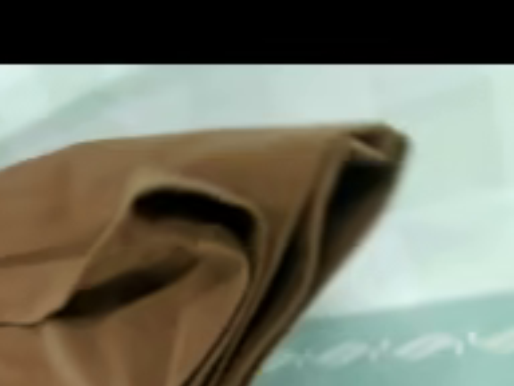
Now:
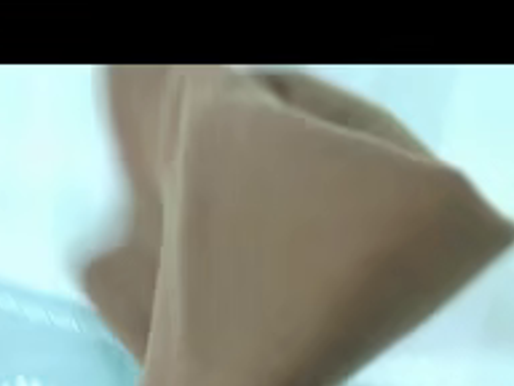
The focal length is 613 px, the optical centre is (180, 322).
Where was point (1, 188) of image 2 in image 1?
out of view
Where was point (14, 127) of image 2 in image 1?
out of view
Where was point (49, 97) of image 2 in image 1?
out of view
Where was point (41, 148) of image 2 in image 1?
out of view
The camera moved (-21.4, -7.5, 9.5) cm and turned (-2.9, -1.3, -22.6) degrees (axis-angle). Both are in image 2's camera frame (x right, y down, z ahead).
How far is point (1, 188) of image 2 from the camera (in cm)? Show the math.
In image 1: out of view, so can't triangulate
Depth ≈ 51.9 cm
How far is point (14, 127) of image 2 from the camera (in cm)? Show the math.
In image 1: out of view, so can't triangulate
Depth ≈ 49.8 cm
